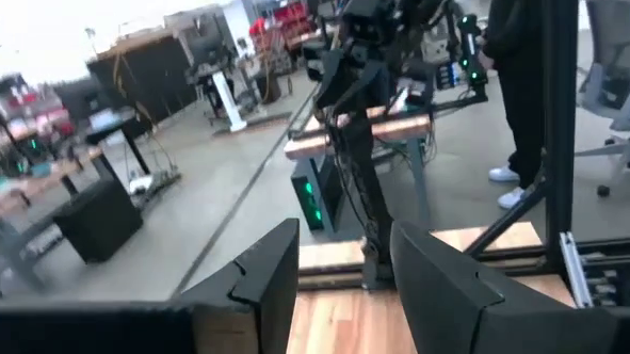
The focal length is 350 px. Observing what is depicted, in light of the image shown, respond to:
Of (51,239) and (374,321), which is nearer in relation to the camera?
(374,321)

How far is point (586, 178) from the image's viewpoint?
2.349 metres

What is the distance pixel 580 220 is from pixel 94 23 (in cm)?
611.2

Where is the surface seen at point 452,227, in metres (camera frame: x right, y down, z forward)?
(0.920, 0.339, 2.288)

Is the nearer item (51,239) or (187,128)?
(51,239)

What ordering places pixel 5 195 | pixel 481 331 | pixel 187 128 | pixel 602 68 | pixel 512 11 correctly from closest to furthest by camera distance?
pixel 481 331
pixel 512 11
pixel 602 68
pixel 5 195
pixel 187 128

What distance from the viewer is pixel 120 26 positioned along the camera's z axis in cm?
521.9

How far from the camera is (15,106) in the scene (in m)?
4.200

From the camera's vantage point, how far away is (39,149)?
3.616m

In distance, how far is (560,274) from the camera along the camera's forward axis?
72.1 centimetres

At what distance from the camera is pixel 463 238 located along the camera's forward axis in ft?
2.981

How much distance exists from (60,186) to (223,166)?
1777 mm

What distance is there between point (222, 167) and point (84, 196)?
166.7 cm

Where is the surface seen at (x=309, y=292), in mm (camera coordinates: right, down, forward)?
(-14, 302, 902)

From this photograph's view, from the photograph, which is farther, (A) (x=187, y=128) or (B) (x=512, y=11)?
(A) (x=187, y=128)

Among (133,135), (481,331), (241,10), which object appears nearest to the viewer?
(481,331)

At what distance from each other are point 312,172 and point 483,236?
1.373 meters

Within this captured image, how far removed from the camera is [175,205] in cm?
388.6

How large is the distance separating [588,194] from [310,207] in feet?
6.068

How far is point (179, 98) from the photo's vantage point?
5.805m

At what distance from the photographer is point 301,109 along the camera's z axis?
577.0 centimetres

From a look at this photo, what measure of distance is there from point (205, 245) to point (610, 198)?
2.948 m

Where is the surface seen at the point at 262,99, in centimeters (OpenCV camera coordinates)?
(-92.8, -137.6, 617.0)
